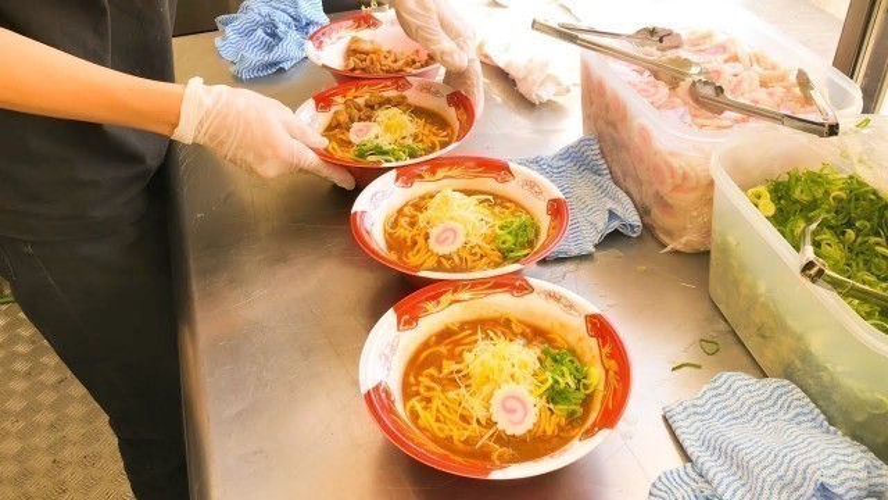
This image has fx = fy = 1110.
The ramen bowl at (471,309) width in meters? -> 0.209 m
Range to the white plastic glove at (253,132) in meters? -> 1.017 m
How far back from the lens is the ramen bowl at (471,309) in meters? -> 0.901 m
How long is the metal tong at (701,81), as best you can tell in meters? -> 0.286 m
